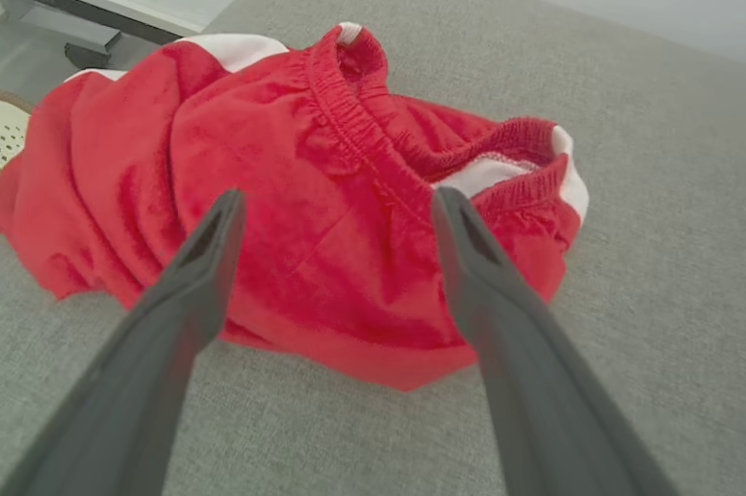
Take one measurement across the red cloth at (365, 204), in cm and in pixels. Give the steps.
True span ≈ 27.1 cm
Opposite edges: (32, 113), (563, 258)
Span in the image = √((563 - 32)² + (258 - 113)²) = 550 px
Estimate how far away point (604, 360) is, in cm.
18.0
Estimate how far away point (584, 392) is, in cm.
6.1
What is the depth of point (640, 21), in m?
0.454
